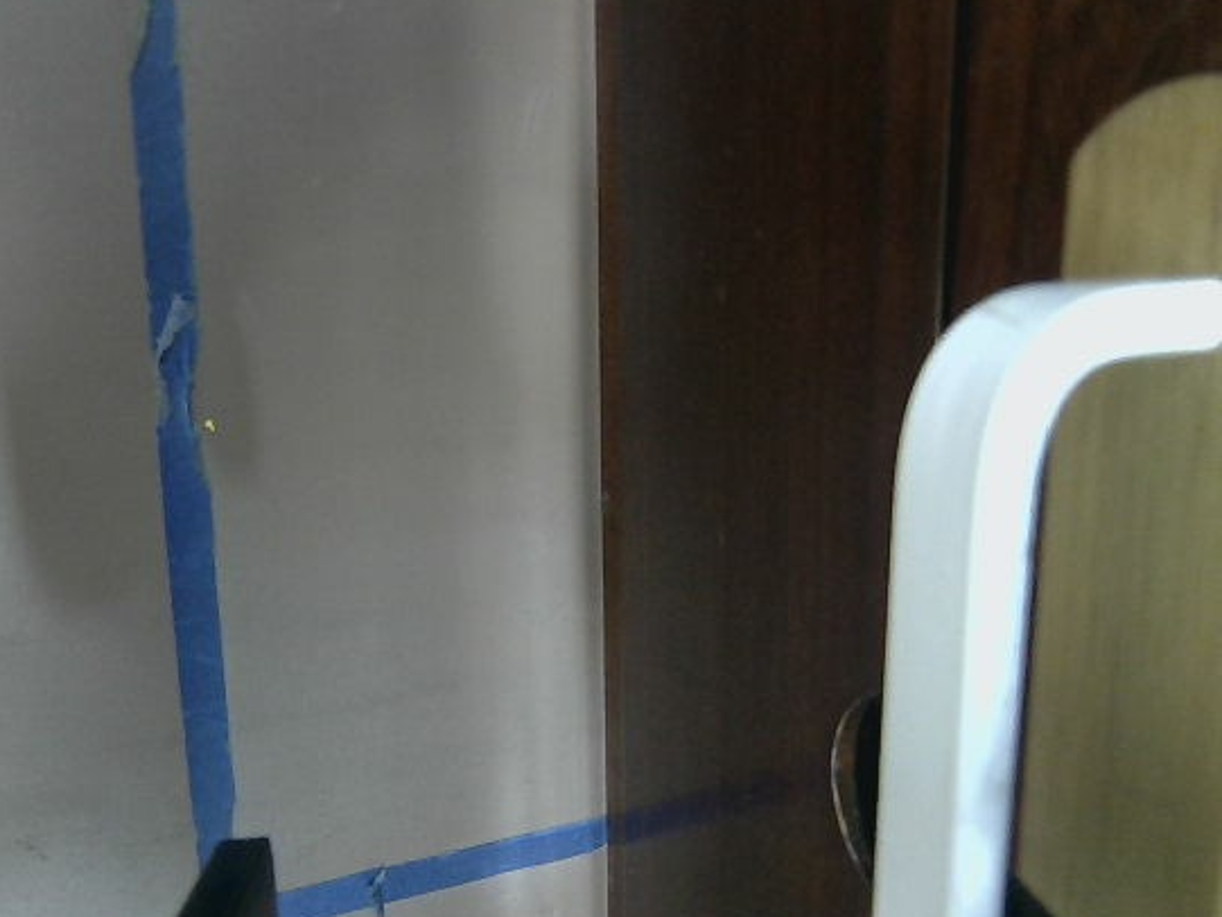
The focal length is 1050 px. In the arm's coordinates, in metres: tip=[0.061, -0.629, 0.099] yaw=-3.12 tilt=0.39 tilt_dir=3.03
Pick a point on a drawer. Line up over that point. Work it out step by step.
Drawer: at (1006, 93)
Spot straight below the gripper: (396, 651)
Gap right in the image ≈ 0.055 m
Gap up in the image ≈ 0.110 m
Image right, in the arm's axes = (cos(yaw), sin(yaw)) = (cos(-3.12), sin(-3.12)) = (-1.000, -0.022)
Image up, in the arm's axes = (-sin(yaw), cos(yaw)) = (0.022, -1.000)
Move = gap right · image right + gap up · image up = 0.055 · (-1.000, -0.022) + 0.110 · (0.022, -1.000) = (-0.053, -0.111) m
Target = tip + move = (0.061, -0.629) + (-0.053, -0.111) = (0.008, -0.740) m
Length of the move = √((-0.053)² + (-0.111)²) = 0.123 m
Already lined up (within 0.02 m)? 0.123 ≥ 0.02, so no
